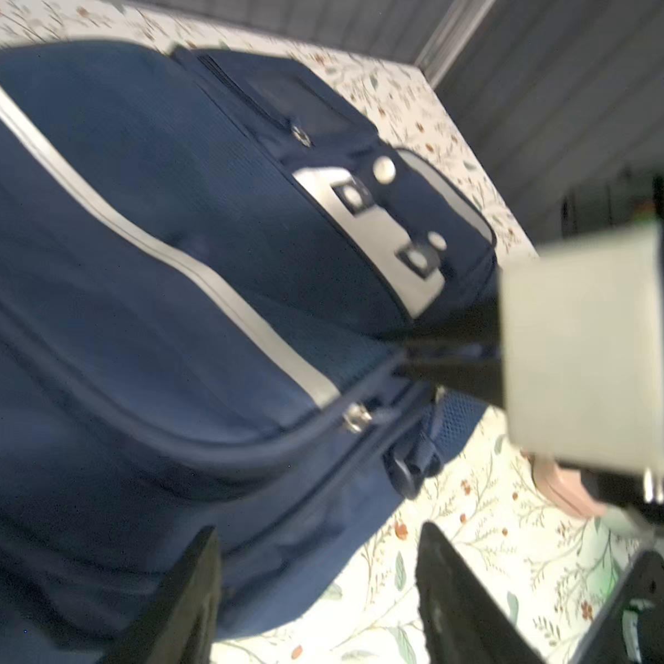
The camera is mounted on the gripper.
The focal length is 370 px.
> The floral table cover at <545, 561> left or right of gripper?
Right.
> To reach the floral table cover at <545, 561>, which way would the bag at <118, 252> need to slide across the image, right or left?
Right.
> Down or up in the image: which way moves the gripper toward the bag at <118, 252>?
Up.
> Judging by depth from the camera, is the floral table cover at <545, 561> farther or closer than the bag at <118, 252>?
Farther.
